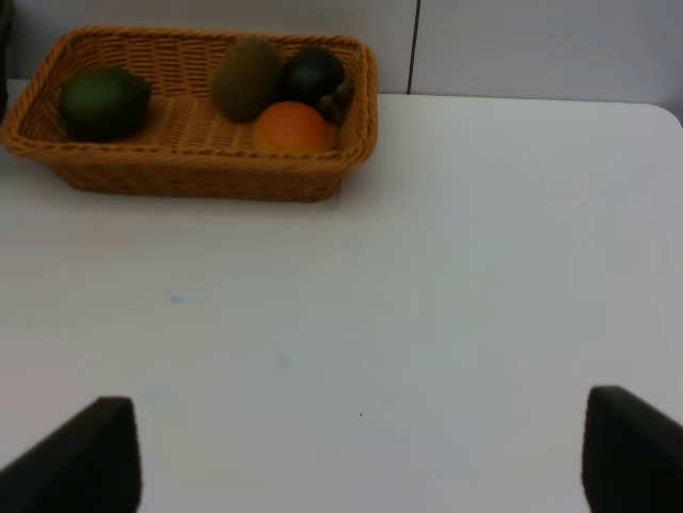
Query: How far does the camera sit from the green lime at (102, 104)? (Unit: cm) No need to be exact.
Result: 63 cm
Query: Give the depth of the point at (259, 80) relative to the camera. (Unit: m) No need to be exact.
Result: 0.66 m
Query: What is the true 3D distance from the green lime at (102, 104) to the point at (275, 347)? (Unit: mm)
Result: 315 mm
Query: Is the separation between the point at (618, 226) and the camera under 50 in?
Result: Yes
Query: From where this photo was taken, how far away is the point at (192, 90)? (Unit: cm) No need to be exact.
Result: 72 cm
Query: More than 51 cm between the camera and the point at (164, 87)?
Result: Yes
